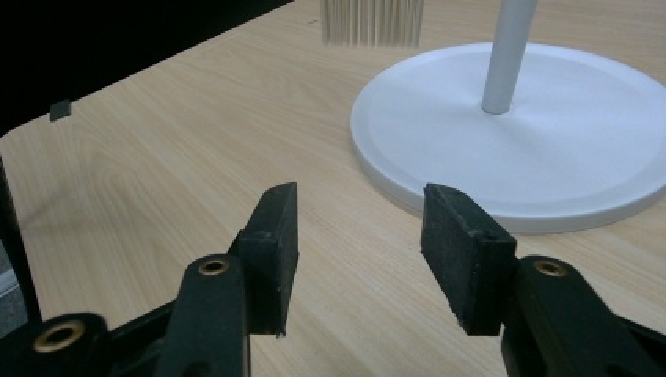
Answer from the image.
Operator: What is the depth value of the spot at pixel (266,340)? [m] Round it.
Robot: It's roughly 0.16m from the lens.
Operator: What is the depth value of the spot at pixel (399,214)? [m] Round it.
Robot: It's roughly 0.20m from the lens.
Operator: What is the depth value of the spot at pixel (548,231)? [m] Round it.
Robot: It's roughly 0.17m from the lens.
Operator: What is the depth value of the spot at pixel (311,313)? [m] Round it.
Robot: It's roughly 0.17m from the lens.
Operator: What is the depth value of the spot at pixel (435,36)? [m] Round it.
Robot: It's roughly 0.37m from the lens.
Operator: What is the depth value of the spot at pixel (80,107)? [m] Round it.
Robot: It's roughly 0.39m from the lens.
